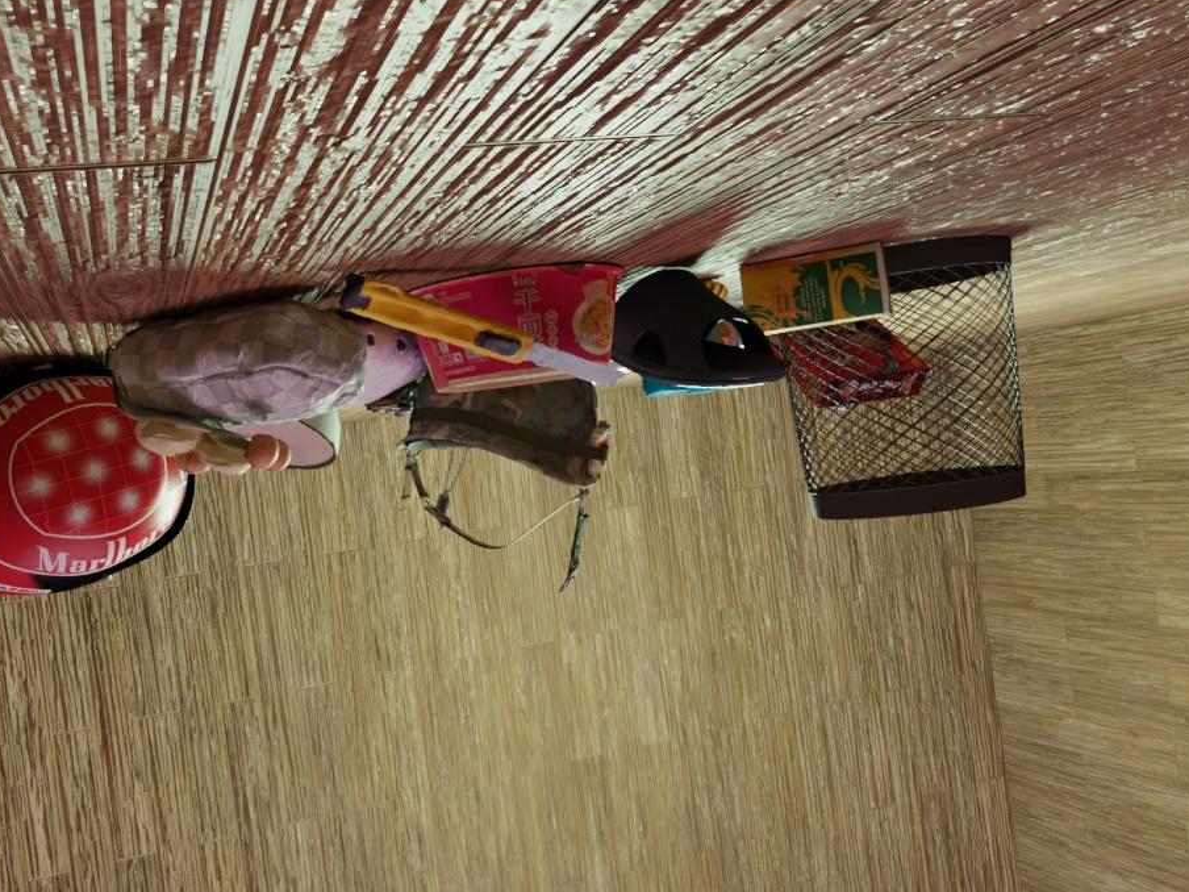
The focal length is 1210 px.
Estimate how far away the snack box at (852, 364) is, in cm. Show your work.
Opposite edges: (788, 374), (917, 354)
Physical size ≈ 14.0 cm
Size in the image = √((917 − 788)² + (374 − 354)²) = 131 px
Distance from the camera = focal length × physical size / size in the image = 1210 × 14.0 / 131 = 129.3 cm
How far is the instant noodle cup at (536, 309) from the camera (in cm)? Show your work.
Opposite edges: (418, 340), (615, 313)
Physical size ≈ 15.4 cm
Size in the image = √((615 − 418)² + (340 − 313)²) = 199 px
Distance from the camera = focal length × physical size / size in the image = 1210 × 15.4 / 199 = 93.6 cm
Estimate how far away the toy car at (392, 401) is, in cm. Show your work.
Opposite edges: (365, 408), (421, 382)
Physical size ≈ 6.3 cm
Size in the image = √((421 − 365)² + (408 − 382)²) = 62 px
Distance from the camera = focal length × physical size / size in the image = 1210 × 6.3 / 62 = 123.0 cm
